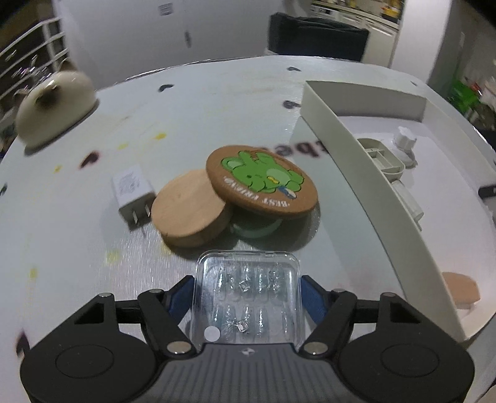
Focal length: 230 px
[request] If the green cartoon is to end up where the white charger plug is now, must it go right or left in the camera view?
a: right
b: left
[reply] b: left
[request] From the camera's view, which side of the green cartoon should I push, right or left, to slide it away from the white charger plug?
a: right
b: left
[reply] b: left
[request] If the white tray at (356,161) is the target, which direction of camera turn would worsen the aim, left or right?
a: right
b: left
[reply] b: left
